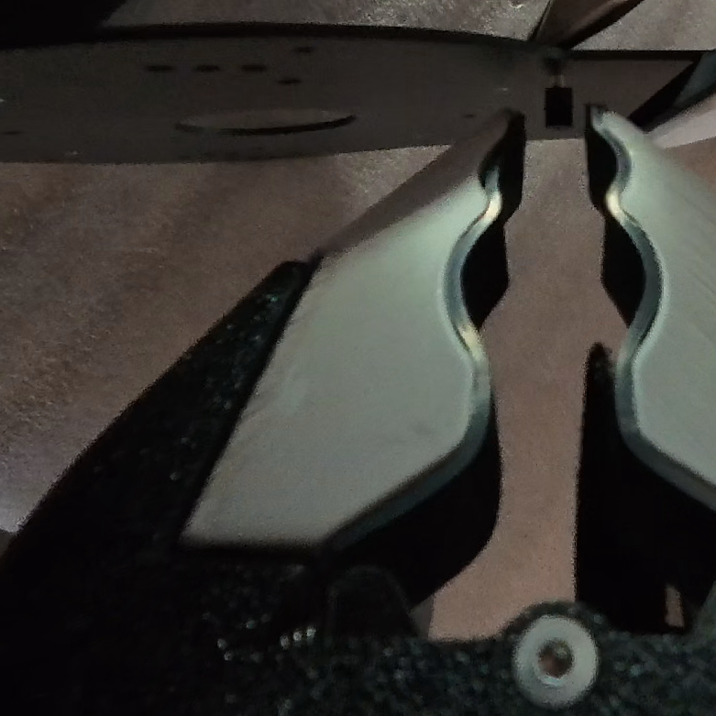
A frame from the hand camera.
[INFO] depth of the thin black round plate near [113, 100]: 12.9 cm.
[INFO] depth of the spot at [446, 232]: 9.9 cm.
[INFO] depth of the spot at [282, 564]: 7.1 cm.
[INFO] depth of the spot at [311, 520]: 7.3 cm.
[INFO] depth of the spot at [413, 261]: 9.6 cm.
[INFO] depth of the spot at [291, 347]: 8.9 cm.
